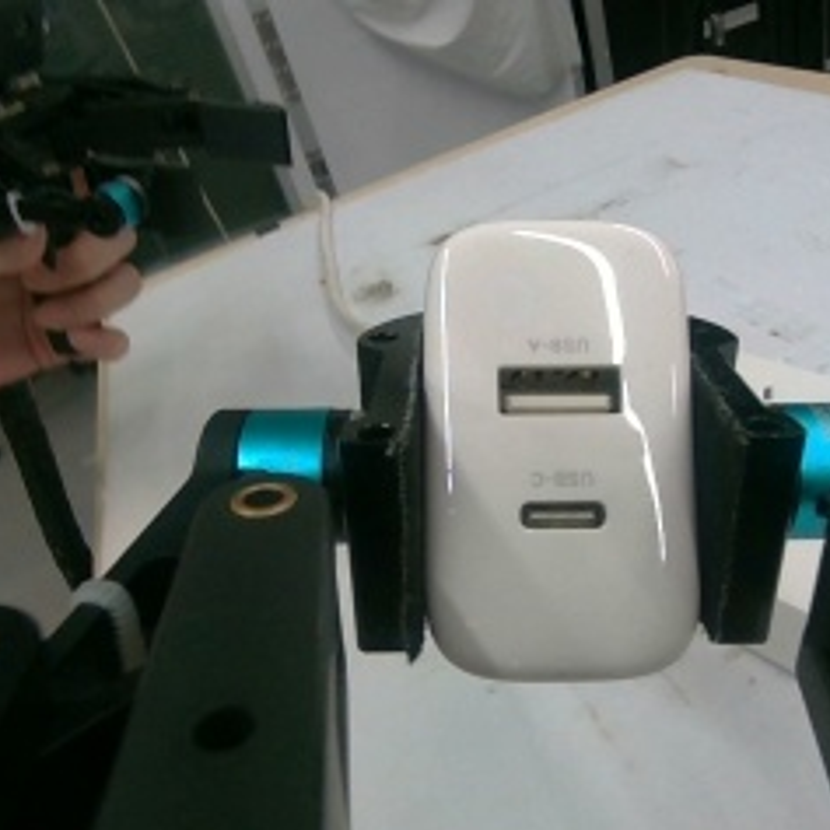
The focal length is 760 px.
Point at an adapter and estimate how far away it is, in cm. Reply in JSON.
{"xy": [555, 316], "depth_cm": 9.9}
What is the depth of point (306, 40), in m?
1.80
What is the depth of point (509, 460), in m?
0.10
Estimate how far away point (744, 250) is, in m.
0.38
